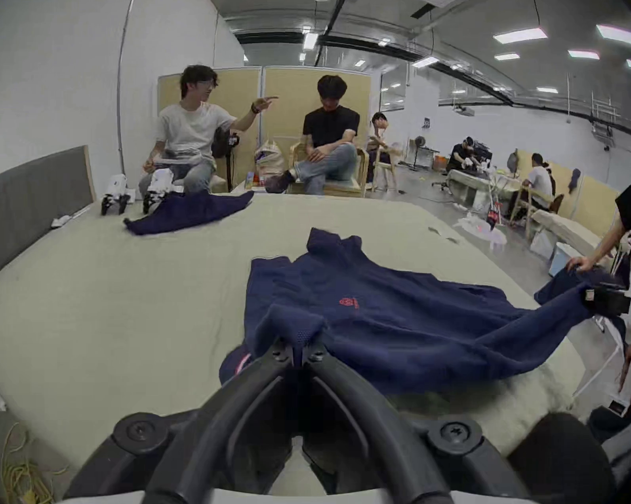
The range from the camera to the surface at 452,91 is 586 cm.
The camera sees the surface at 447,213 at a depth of 280 cm.
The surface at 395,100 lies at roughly 616 cm from the camera.
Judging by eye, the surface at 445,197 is 367 cm from the camera.
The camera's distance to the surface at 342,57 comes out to 528 cm.
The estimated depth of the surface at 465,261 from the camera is 65 cm.
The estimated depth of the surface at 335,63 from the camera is 539 cm.
